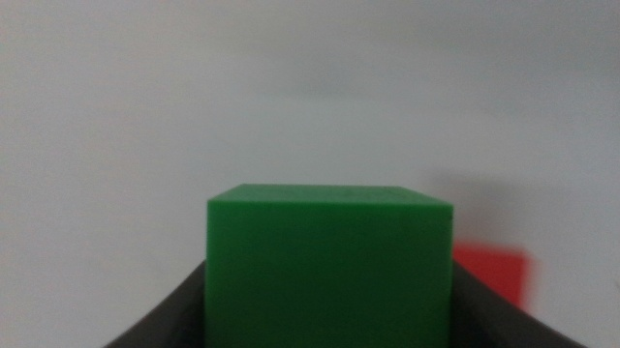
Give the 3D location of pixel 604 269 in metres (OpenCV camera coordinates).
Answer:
(0.182, 0.059, 0.277)

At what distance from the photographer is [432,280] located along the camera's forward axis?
0.096 meters

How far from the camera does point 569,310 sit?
0.272 metres

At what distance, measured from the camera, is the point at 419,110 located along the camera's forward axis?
10.93 inches

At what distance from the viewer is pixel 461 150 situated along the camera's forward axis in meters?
0.277

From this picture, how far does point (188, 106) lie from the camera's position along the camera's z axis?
266 mm

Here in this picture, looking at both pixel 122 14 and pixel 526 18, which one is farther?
pixel 526 18

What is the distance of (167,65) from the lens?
268 millimetres

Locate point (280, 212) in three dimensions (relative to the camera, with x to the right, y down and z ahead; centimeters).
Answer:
(-0.7, 0.8, 9.2)

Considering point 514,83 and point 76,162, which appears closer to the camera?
point 76,162

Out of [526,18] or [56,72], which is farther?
[526,18]

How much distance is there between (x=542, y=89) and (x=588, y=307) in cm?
14.1

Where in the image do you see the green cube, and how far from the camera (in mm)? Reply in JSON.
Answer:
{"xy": [329, 266], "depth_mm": 92}

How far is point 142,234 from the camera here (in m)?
0.256

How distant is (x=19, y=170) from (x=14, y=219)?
0.094ft

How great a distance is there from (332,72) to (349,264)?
202mm

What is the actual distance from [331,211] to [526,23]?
0.861ft

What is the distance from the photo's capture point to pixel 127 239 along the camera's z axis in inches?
10.04
